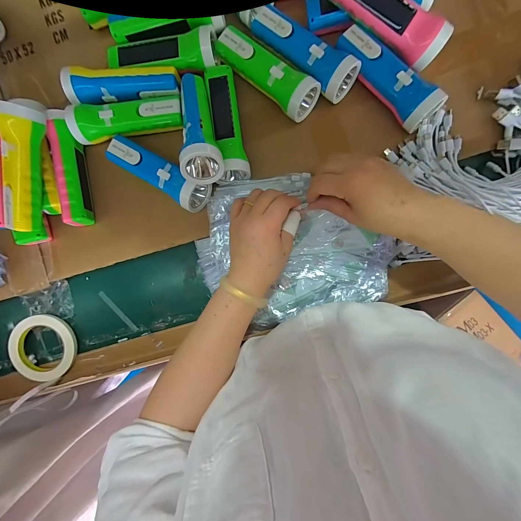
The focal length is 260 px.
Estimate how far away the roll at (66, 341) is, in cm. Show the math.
Edges: (7, 348), (77, 348)
True span ≈ 12.0 cm
Apparent span = 77 - 7 = 70 px
Distance = focal length × true span / apparent span = 260 × 12.0 / 70 = 44.6 cm
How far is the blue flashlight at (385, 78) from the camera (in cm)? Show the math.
Edges: (345, 31), (430, 115)
True span ≈ 16.2 cm
Apparent span = √((430 - 345)² + (115 - 31)²) = 120 px
Distance = focal length × true span / apparent span = 260 × 16.2 / 120 = 35.1 cm
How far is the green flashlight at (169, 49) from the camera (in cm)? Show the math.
Edges: (108, 66), (214, 43)
True span ≈ 15.7 cm
Apparent span = √((214 - 108)² + (66 - 43)²) = 108 px
Distance = focal length × true span / apparent span = 260 × 15.7 / 108 = 37.8 cm
